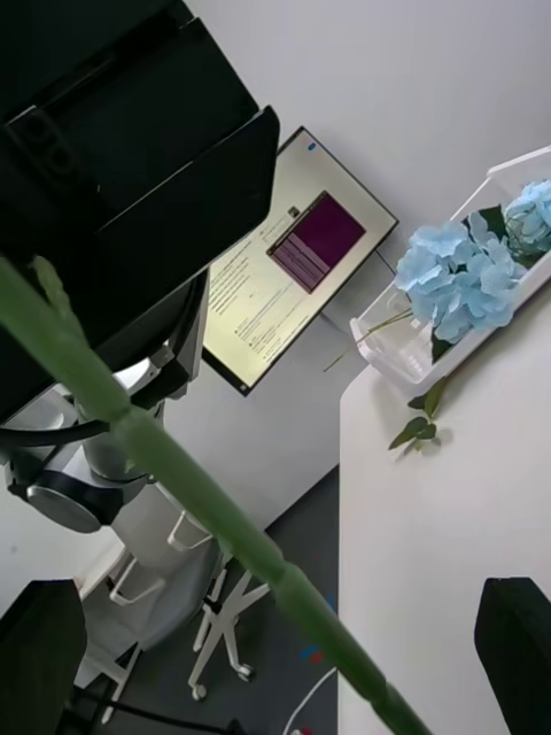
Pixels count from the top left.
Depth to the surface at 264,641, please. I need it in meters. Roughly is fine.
2.08
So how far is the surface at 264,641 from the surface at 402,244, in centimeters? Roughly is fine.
201
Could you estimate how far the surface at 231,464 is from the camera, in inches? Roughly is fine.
112
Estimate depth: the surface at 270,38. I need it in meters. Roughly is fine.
1.97
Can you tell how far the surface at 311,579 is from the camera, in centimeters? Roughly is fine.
213
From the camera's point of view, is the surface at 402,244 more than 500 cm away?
nope
